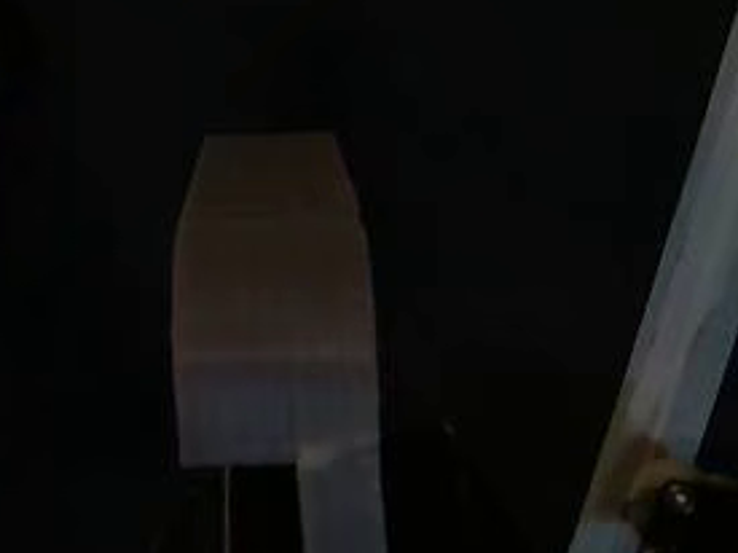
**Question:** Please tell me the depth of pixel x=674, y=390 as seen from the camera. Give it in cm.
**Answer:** 63.4 cm

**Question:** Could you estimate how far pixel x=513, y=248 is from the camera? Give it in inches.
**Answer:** 24.1 in

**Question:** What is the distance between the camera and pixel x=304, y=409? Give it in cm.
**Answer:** 7.4 cm

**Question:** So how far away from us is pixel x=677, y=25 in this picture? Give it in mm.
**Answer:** 575 mm

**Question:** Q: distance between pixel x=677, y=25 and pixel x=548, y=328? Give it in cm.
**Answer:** 17.5 cm

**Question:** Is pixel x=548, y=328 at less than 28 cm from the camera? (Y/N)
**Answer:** N

